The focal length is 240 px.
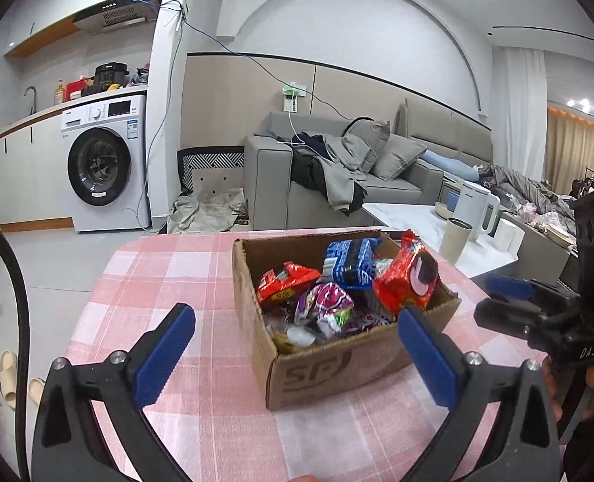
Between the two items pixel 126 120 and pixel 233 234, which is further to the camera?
pixel 126 120

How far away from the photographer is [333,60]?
5.604ft

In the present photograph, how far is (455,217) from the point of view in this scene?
3.030 ft

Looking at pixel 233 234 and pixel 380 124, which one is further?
pixel 380 124

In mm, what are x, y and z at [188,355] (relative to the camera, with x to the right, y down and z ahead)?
(-125, 132, 239)

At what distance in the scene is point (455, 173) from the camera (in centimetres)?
184.9

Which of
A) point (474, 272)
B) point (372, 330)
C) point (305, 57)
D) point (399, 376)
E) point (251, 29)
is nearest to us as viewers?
point (372, 330)

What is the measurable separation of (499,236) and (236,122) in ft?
6.312

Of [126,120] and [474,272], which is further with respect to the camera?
[126,120]

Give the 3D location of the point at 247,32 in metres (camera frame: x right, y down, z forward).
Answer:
(-0.402, -1.686, 1.408)

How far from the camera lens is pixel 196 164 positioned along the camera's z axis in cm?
178.2

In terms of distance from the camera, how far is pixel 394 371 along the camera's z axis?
24.2cm

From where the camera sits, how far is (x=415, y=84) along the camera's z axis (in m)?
2.009

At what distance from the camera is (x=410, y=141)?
66.85 inches

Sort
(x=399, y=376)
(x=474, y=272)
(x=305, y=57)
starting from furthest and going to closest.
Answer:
1. (x=305, y=57)
2. (x=474, y=272)
3. (x=399, y=376)

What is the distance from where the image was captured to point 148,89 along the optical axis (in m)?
0.992

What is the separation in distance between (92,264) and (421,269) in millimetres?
1501

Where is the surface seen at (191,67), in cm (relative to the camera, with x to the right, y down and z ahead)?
(-82.7, -135.1, 141.2)

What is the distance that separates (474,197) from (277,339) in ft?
3.328

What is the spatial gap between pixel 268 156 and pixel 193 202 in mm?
796

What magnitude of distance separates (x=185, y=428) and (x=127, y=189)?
1468 millimetres

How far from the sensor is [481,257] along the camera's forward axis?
73.7 cm

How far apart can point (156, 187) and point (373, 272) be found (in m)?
1.460
